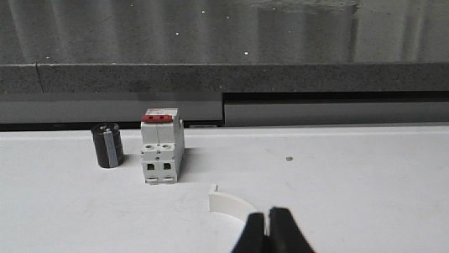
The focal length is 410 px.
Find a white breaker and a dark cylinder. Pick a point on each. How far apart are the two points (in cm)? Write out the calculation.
White breaker: pixel (160, 149), depth: about 43.6 cm
Dark cylinder: pixel (106, 145), depth: about 46.9 cm
Gap in the image plane: about 7.0 cm
Depth gap = 46.9 - 43.6 = 3.3 cm
Total distance = sqrt(gap in the image plane^2 + depth gap^2) = sqrt(7.0^2 + 3.3^2) = 7.7 cm
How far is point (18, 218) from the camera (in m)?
0.405
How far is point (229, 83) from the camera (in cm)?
53.2
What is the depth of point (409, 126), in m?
0.583
